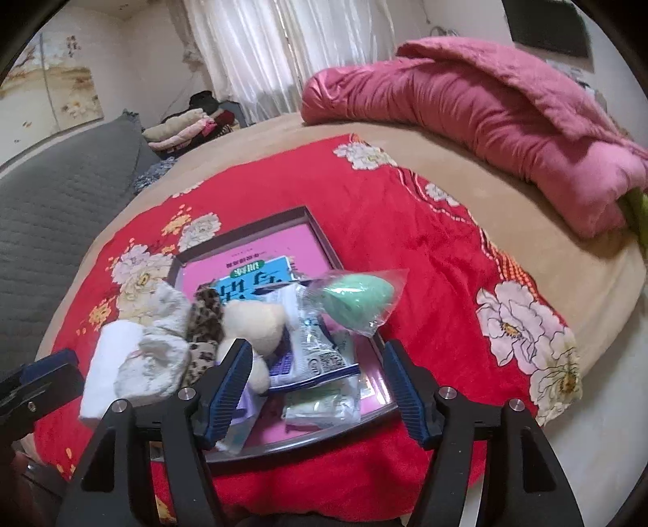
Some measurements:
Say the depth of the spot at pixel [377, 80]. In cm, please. 69.9 centimeters, roughly.
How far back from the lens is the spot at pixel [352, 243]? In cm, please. The spot at pixel [352, 243] sits about 31.1 centimeters away.
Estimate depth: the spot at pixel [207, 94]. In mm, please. 1937 millimeters.
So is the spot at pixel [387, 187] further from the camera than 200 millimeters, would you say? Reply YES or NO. YES
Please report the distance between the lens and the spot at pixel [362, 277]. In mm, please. Looks like 177 millimeters.
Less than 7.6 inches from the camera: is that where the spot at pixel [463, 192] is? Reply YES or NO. NO
